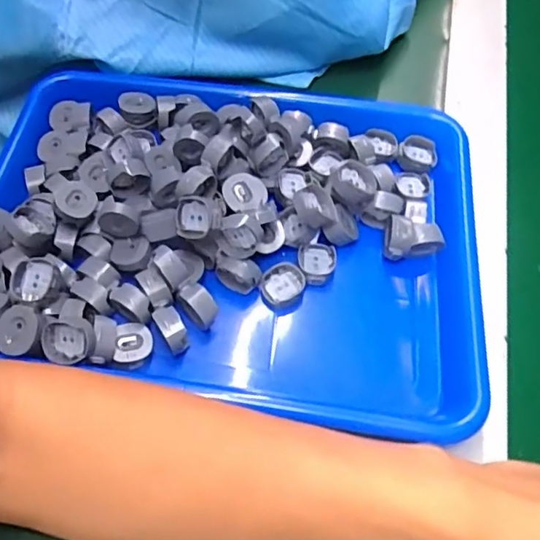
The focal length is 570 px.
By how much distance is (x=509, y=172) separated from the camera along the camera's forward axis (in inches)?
17.84

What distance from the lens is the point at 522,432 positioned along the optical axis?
352 mm

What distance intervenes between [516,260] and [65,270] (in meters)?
0.308

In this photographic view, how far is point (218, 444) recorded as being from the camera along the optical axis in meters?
0.274

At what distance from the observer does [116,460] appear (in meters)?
0.261

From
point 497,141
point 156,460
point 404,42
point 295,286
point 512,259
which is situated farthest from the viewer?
point 404,42

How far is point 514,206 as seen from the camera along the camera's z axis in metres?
0.440

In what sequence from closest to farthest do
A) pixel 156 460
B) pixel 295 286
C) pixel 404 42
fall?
1. pixel 156 460
2. pixel 295 286
3. pixel 404 42

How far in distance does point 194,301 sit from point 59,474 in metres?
0.127

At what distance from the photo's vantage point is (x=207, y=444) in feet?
0.893

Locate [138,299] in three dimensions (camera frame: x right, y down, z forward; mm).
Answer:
(-82, 18, 346)

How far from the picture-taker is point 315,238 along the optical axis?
0.389m

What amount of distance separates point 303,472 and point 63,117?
0.316m

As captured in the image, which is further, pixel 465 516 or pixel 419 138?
pixel 419 138

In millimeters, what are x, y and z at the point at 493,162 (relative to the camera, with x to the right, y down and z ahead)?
(172, -84, 453)

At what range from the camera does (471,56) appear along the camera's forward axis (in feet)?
1.656

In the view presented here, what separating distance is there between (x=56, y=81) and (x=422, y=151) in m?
0.287

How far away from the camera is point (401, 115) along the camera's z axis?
0.437 m

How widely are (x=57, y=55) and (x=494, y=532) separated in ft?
1.424

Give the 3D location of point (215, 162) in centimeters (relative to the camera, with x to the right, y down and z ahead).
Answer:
(-3.7, -7.2, 37.7)

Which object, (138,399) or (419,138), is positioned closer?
(138,399)

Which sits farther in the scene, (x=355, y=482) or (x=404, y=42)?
(x=404, y=42)

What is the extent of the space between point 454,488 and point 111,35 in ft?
1.266
